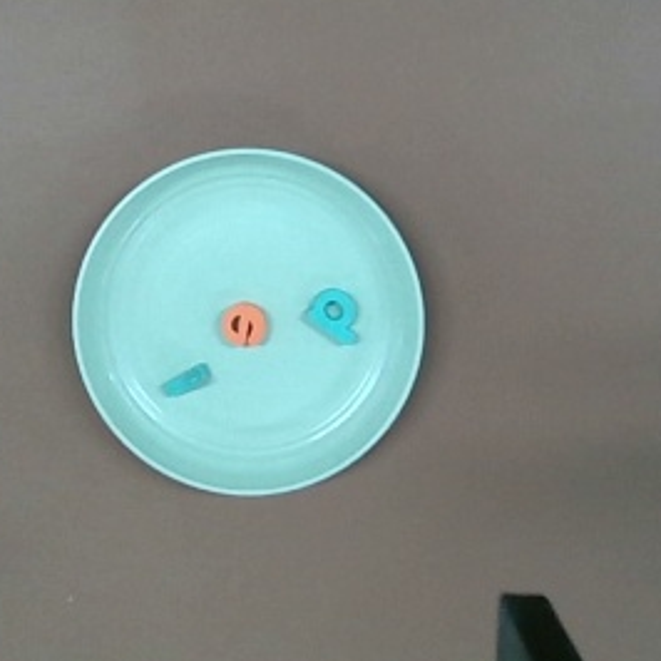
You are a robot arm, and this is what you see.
> would the green plate at pixel column 267, row 229 be more than 0.39 meters across
Reply YES or NO.
NO.
> Give me the range from the camera to the green plate at pixel column 267, row 229.
0.557 meters.
